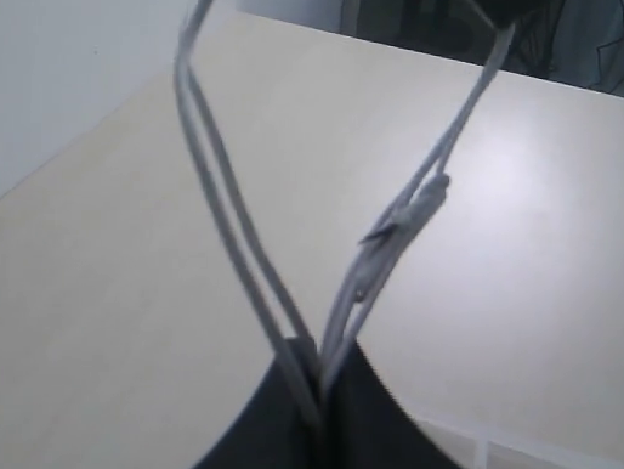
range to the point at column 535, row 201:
24.9in
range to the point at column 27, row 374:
17.7in
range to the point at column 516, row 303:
20.8in
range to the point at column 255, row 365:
18.4in
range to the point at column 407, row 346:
19.2in
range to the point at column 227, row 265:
21.3in
